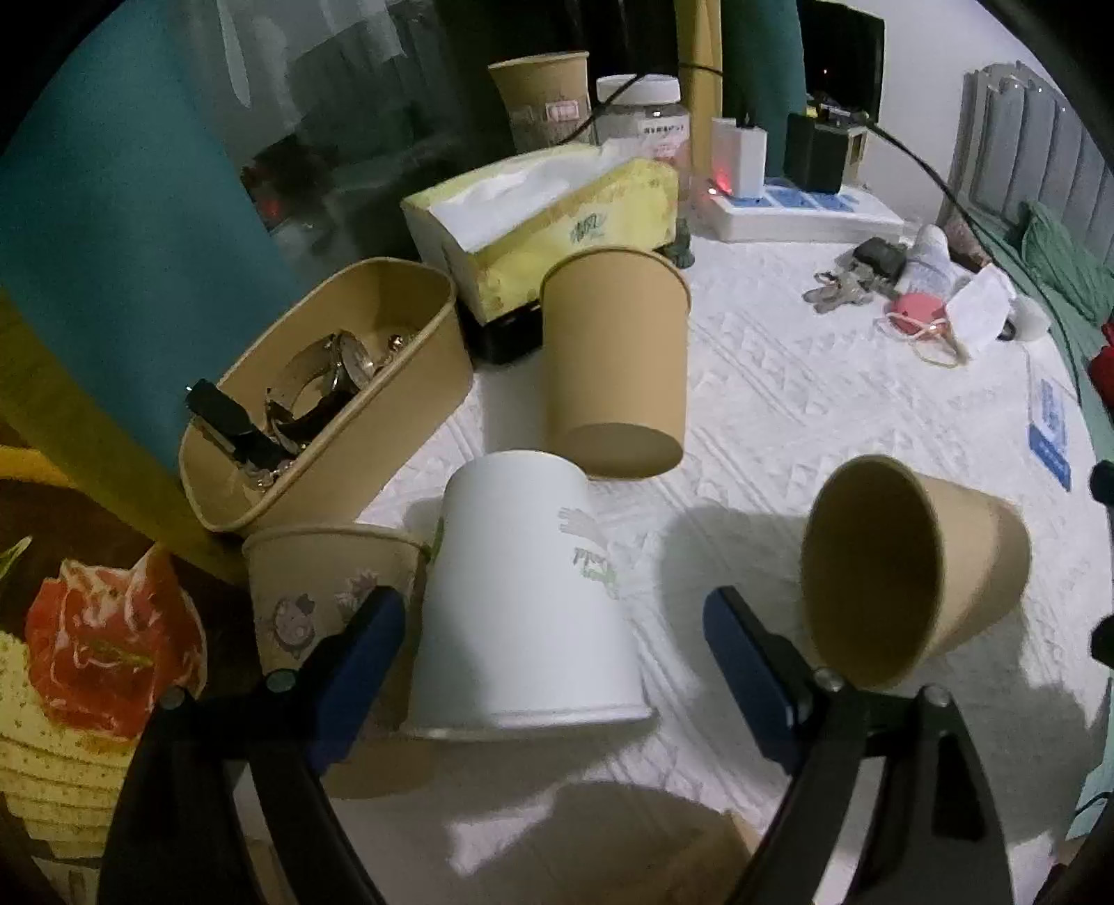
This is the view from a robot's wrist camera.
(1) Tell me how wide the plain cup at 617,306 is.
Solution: Maybe 2 inches.
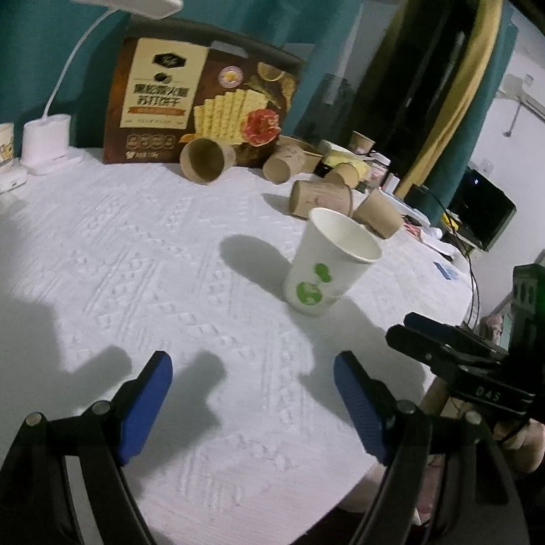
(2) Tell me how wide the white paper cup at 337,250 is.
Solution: Maybe 2 inches.
